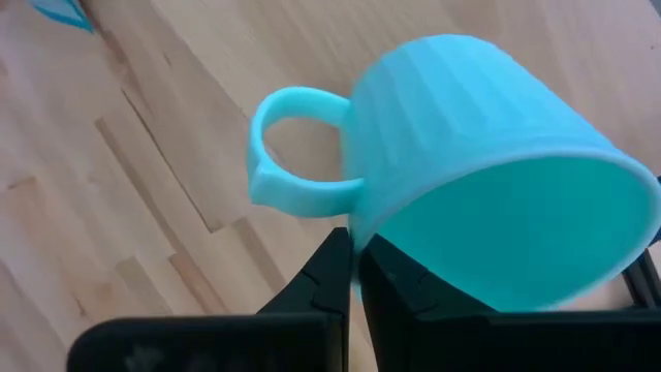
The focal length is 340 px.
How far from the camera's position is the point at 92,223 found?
359mm

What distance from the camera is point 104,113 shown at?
0.337 meters

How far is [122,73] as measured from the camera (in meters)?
0.329

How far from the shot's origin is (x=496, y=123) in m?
0.087

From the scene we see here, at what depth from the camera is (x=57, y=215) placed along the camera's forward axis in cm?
35.8

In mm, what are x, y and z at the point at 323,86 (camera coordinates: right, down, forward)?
(-7, -97, 327)

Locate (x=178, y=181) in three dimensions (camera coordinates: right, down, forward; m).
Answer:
(-0.158, -0.005, 0.348)

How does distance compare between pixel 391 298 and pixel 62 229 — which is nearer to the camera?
pixel 391 298

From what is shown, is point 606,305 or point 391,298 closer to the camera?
point 391,298

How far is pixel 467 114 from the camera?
93 millimetres

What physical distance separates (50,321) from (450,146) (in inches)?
19.33

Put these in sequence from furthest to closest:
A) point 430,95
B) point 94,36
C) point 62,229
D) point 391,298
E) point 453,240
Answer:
point 62,229 > point 94,36 > point 453,240 > point 430,95 > point 391,298

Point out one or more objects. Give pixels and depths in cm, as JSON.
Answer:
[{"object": "mug wall", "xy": [466, 145], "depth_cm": 8.4}]

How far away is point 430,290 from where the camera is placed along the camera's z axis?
2.65 inches

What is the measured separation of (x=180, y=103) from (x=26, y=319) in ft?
1.027

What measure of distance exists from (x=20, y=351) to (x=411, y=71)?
53.2 centimetres

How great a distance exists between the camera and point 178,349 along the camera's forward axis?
34 mm

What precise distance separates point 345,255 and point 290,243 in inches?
11.03
